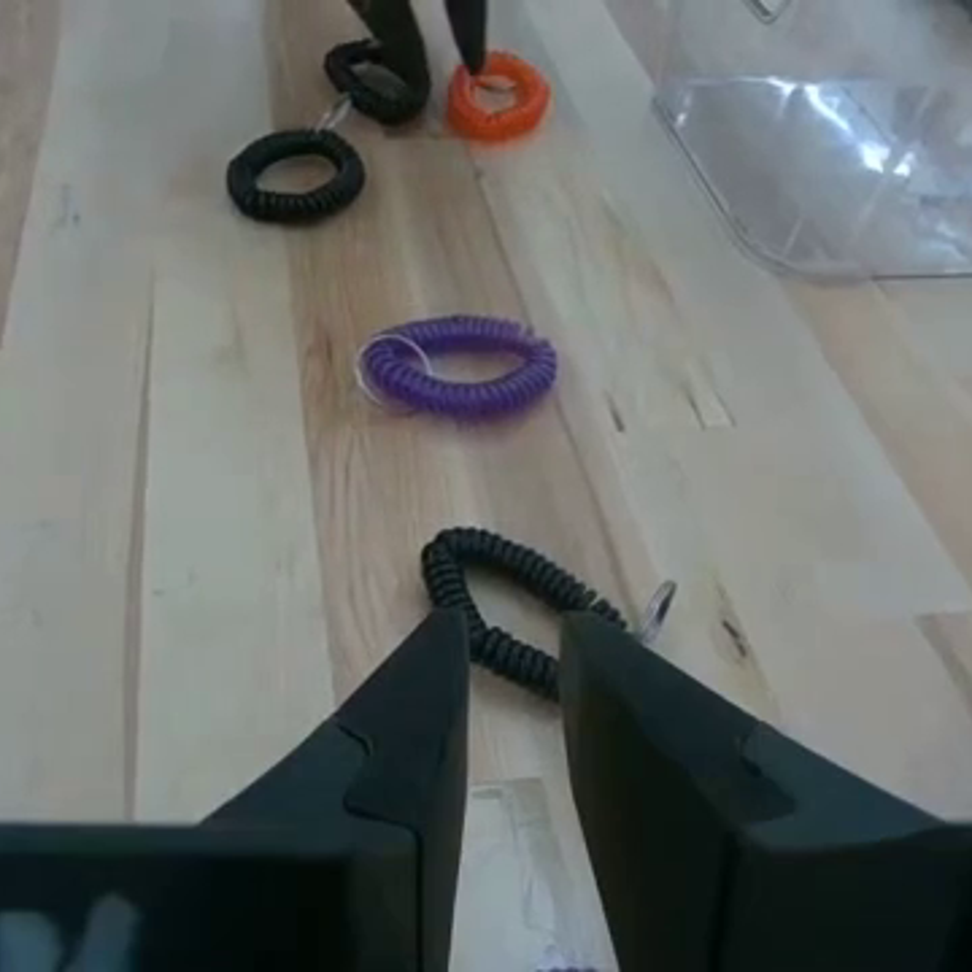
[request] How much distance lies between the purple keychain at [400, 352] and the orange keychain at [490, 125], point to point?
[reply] It comes to 0.14 m.
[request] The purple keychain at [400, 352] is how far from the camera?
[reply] It's 0.27 m away.
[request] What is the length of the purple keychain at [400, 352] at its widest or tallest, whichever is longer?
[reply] About 0.06 m.
